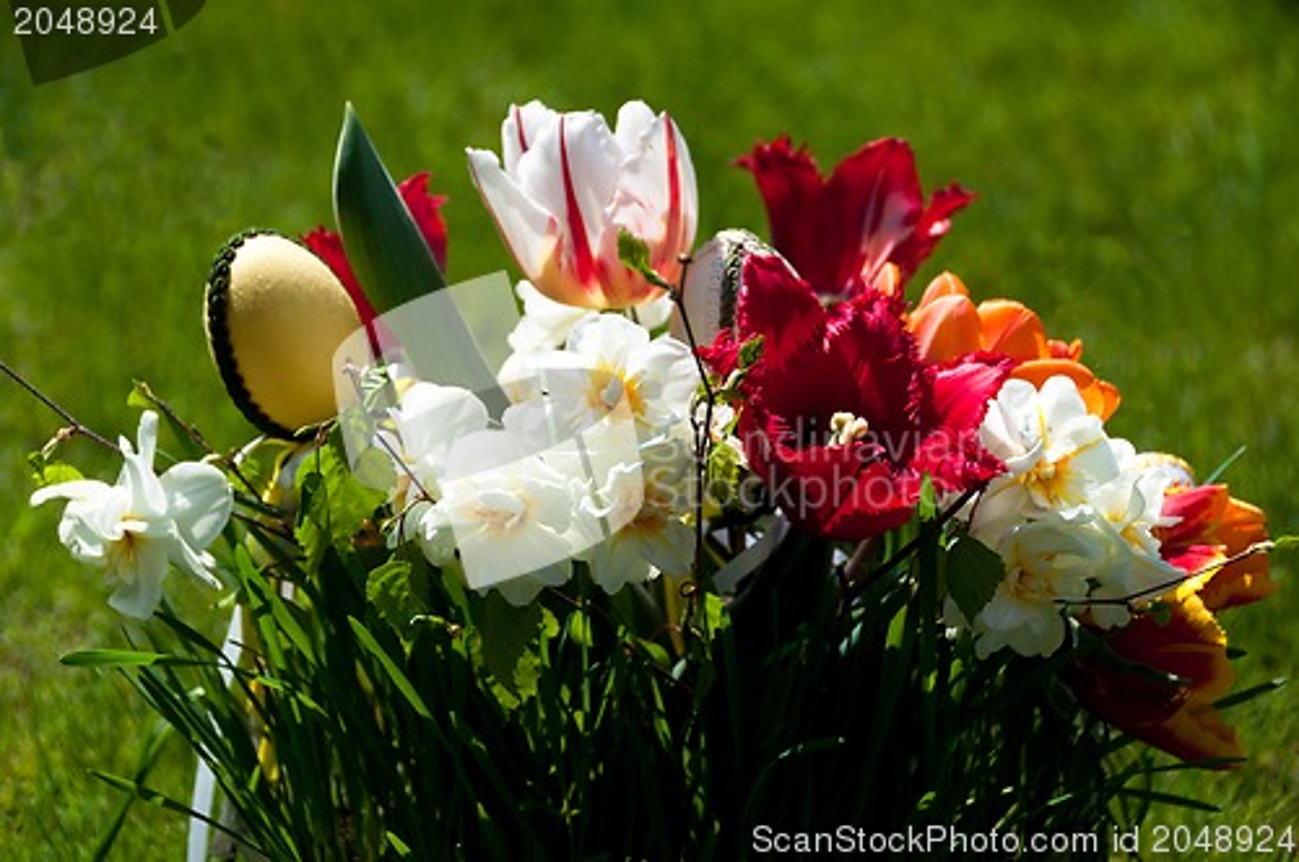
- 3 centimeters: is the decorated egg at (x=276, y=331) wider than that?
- yes
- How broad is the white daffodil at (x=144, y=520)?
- about 4.7 centimeters
